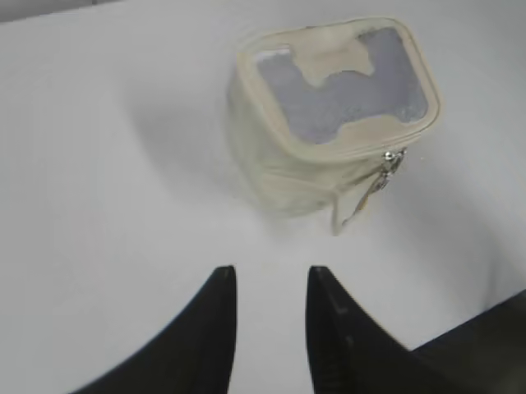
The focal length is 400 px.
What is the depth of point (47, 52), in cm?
50.5
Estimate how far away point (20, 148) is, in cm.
44.5
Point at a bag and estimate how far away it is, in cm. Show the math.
Position in the image: (331, 102)
Endpoints: (251, 181), (403, 26)
Apparent size = sqrt((403 - 251)^2 + (181 - 26)^2) = 217 px
Actual size: about 21.2 cm
Distance = focal length * actual size / apparent size = 400 * 21.2 / 217 = 39.1 cm
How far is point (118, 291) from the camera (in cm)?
39.2
